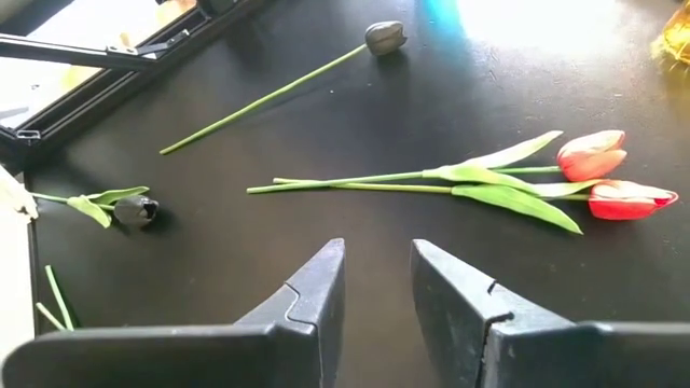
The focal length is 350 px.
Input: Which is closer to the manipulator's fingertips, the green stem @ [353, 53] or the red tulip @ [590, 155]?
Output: the red tulip
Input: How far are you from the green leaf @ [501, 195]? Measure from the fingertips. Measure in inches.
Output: 8.4 inches
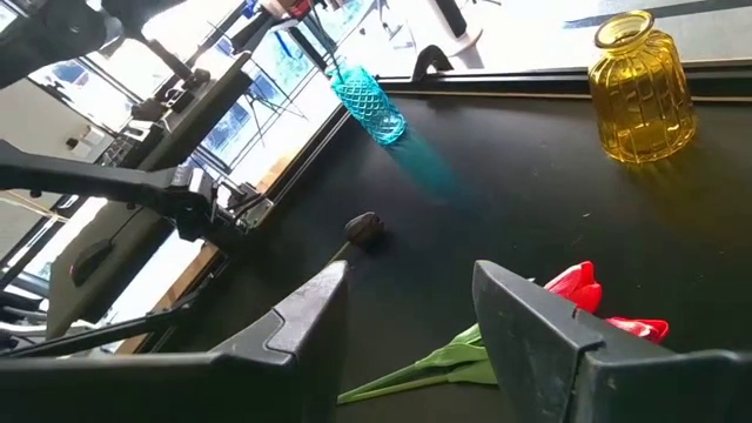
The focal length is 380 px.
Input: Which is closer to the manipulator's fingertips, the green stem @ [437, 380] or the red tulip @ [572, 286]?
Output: the red tulip
